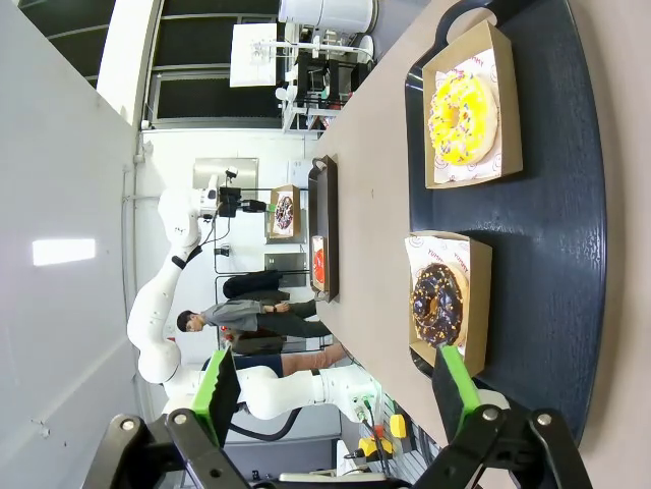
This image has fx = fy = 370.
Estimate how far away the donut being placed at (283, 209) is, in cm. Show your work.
Real size ≈ 9.4 cm
Edge pixels: (283, 197), (283, 229)
Size in pixels = 229 - 197 = 32 px
Depth = focal length × real size / size in pixels = 370 × 9.4 / 32 = 108.7 cm
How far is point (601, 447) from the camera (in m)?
0.187
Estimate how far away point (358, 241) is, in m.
0.772
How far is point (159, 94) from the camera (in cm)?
408.9
